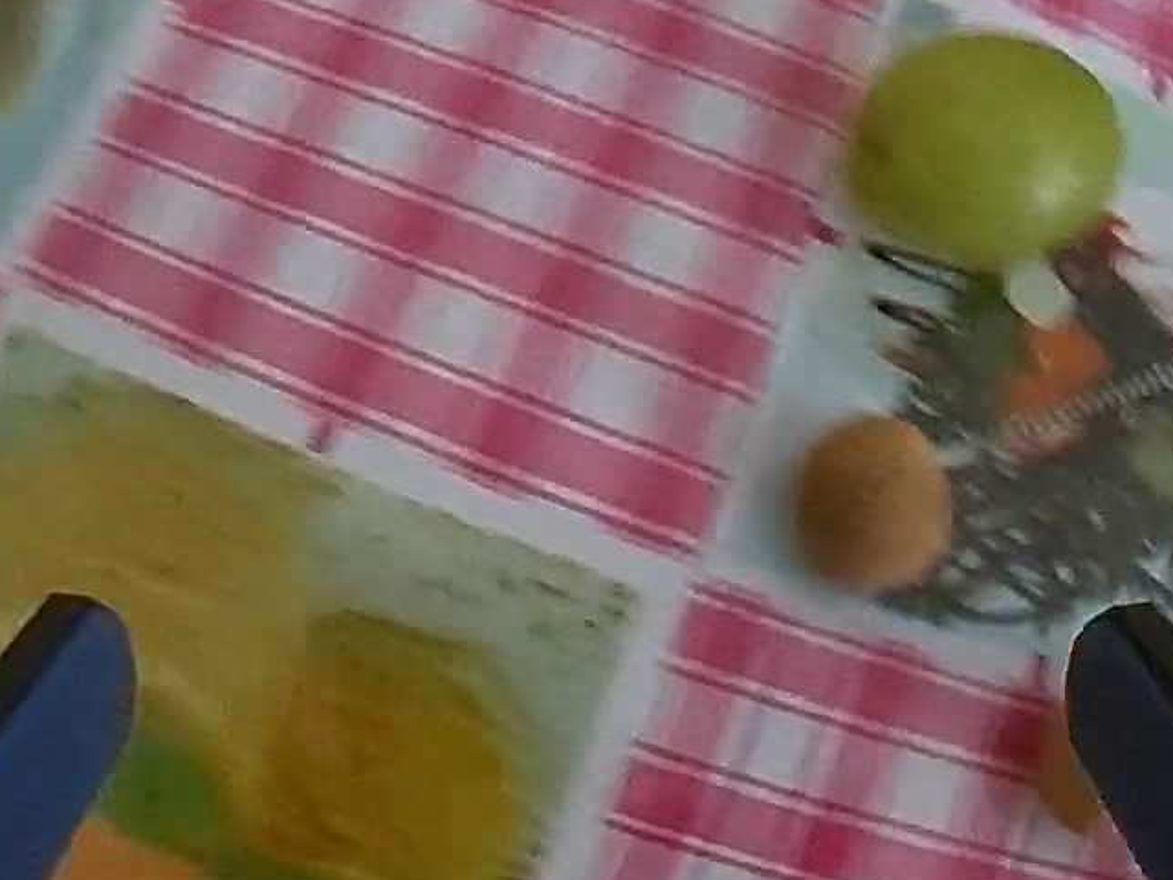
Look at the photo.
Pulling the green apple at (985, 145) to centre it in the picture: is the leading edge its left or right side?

Left.

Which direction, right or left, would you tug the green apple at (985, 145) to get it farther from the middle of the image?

Right.

